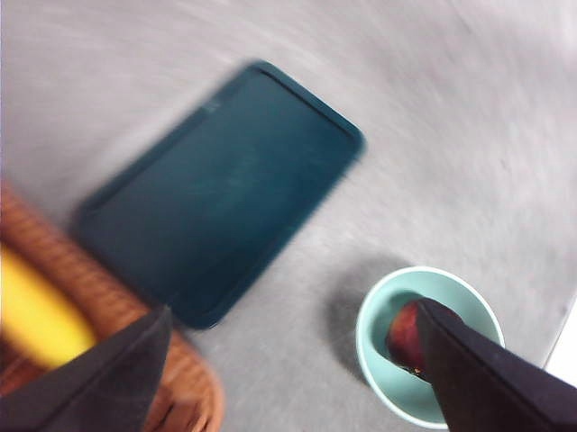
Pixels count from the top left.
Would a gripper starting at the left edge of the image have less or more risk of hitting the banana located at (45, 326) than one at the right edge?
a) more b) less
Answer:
a)
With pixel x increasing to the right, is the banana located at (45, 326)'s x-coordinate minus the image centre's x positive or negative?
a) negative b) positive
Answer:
a)
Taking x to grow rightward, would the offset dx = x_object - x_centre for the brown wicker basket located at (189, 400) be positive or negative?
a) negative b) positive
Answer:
a)
